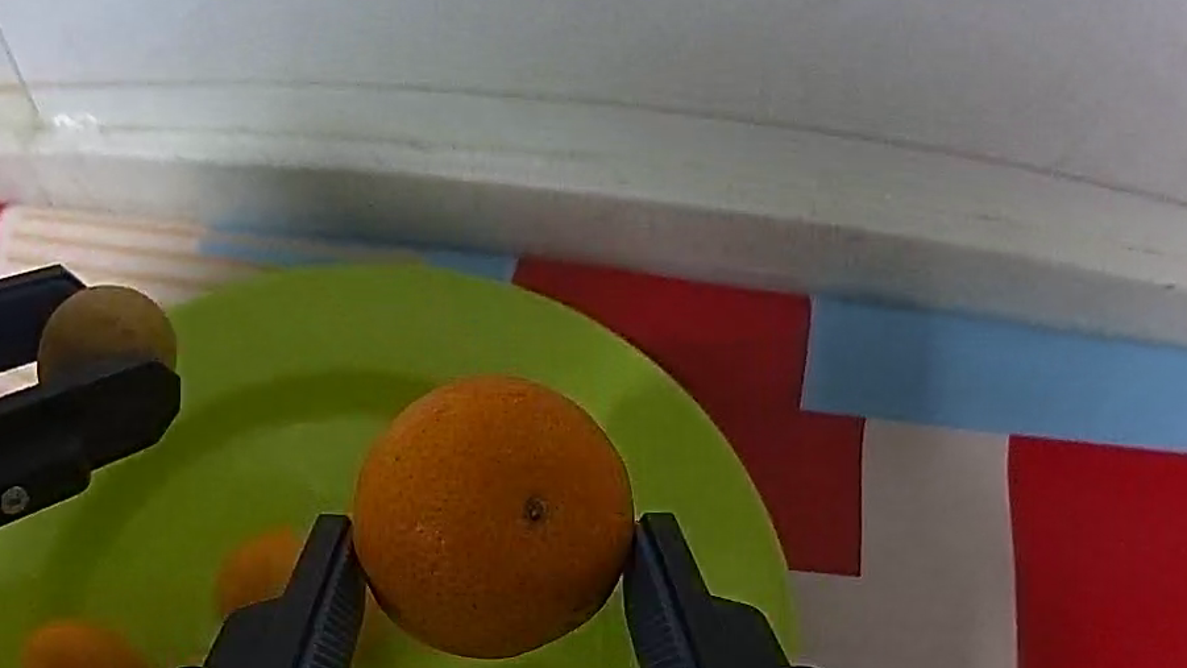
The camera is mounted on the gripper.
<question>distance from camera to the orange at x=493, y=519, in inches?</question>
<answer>That's 3.8 inches.</answer>
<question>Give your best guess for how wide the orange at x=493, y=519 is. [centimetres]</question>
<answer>Somewhere near 3.7 centimetres.</answer>
